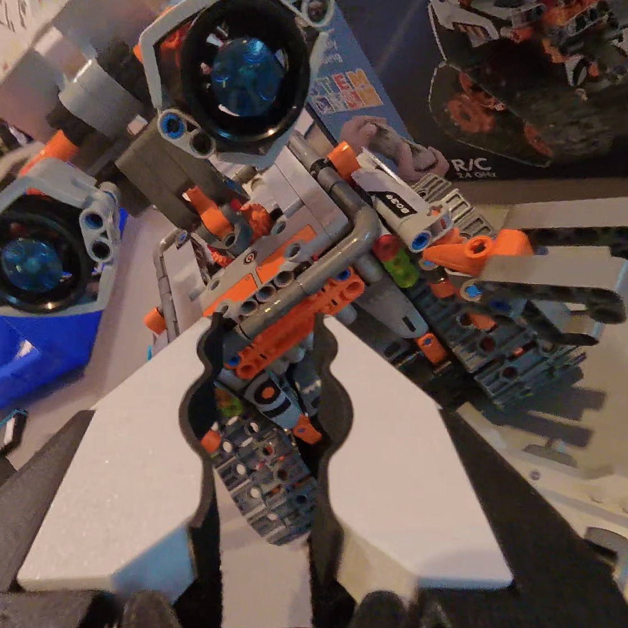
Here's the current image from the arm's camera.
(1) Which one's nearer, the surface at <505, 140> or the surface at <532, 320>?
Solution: surface at <532, 320>
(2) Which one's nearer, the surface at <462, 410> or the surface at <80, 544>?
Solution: surface at <80, 544>
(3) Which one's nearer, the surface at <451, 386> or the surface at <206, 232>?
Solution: surface at <206, 232>
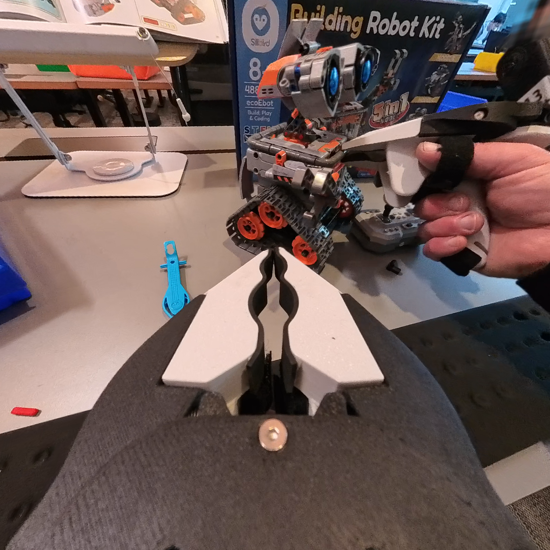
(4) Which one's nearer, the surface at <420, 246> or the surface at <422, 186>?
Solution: surface at <422, 186>
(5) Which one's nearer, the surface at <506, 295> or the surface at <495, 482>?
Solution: surface at <495, 482>
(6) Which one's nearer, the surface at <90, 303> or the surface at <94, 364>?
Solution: surface at <94, 364>
